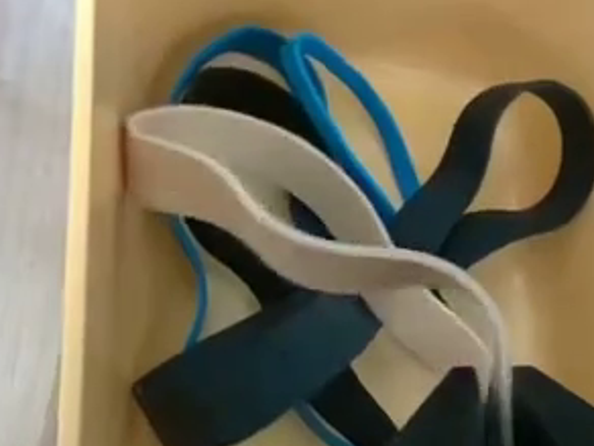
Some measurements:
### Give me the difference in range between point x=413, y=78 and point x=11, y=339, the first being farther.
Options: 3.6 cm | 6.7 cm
3.6 cm

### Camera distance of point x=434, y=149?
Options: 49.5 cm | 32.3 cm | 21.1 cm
21.1 cm

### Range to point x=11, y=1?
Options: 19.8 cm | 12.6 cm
19.8 cm

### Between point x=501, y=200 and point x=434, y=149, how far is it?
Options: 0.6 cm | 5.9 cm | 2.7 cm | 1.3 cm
2.7 cm

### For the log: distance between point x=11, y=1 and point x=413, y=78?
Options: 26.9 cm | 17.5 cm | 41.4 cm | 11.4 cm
11.4 cm

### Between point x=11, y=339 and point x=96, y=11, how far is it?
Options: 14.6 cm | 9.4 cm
9.4 cm

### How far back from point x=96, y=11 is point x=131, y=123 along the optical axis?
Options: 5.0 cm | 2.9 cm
2.9 cm

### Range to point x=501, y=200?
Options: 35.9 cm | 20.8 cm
20.8 cm

